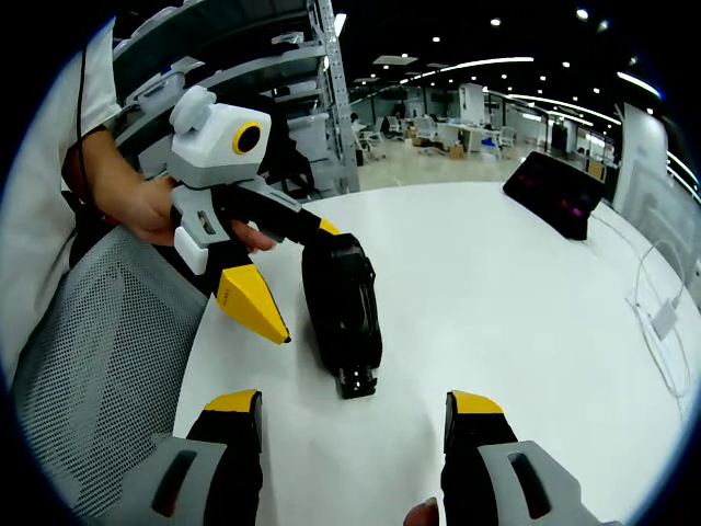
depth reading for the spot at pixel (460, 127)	3012 mm
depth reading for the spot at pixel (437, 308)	210 mm
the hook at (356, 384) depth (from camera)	152 mm
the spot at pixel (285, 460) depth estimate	118 mm
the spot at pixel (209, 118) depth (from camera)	108 mm
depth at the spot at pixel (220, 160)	124 mm
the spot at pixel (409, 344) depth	185 mm
